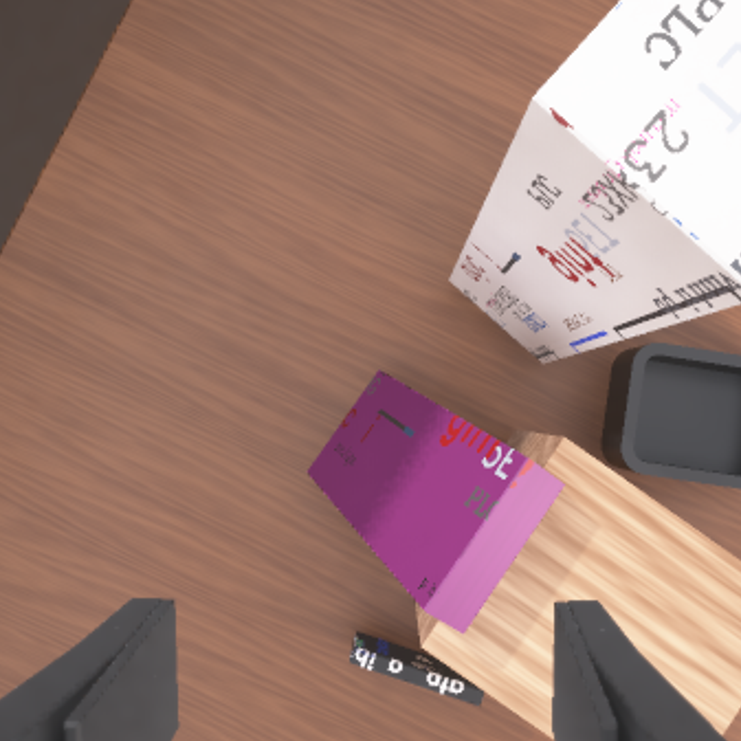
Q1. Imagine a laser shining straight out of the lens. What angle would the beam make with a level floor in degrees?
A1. 87

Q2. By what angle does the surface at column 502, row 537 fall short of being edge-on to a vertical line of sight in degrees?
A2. 65

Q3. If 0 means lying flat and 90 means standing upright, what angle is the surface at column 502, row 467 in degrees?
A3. 65

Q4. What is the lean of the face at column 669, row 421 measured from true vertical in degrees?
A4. 90

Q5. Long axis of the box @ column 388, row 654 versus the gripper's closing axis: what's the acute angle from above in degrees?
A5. 19

